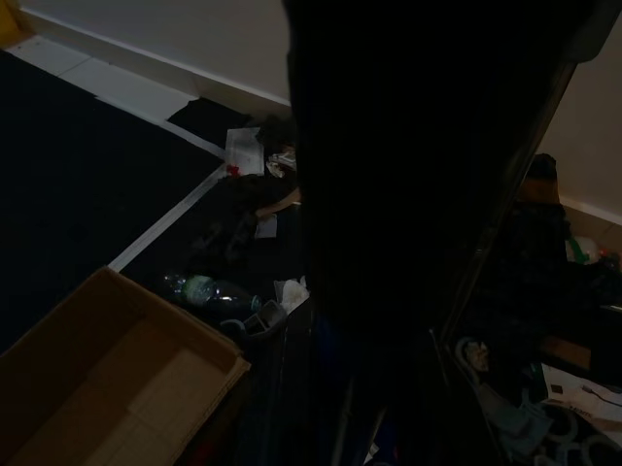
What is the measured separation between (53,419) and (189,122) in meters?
0.80

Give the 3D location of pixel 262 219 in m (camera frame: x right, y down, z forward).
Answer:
(-0.116, -0.029, 0.876)

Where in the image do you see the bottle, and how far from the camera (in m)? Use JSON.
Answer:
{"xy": [209, 289], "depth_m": 0.736}

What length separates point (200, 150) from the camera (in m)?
1.05

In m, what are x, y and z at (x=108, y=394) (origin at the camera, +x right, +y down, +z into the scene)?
(-0.340, 0.266, 0.644)

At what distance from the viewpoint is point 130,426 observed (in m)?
0.61

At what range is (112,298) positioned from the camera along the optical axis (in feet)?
2.14

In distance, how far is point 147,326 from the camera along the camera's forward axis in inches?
27.98

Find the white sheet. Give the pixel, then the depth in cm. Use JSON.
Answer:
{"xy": [244, 149], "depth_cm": 101.6}

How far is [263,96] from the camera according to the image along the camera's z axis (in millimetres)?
1045

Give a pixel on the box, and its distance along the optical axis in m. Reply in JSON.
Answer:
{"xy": [108, 380], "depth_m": 0.659}

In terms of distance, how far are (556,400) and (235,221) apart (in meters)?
0.67

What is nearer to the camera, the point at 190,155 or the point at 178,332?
the point at 178,332

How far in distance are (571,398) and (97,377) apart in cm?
76.5

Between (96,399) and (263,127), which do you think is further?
(263,127)

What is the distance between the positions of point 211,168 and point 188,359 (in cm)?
50.5

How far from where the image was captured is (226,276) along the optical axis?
78.4 centimetres

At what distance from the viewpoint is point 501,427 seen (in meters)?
0.61

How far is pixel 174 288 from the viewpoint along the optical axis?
29.45 inches

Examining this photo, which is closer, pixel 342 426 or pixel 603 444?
pixel 342 426
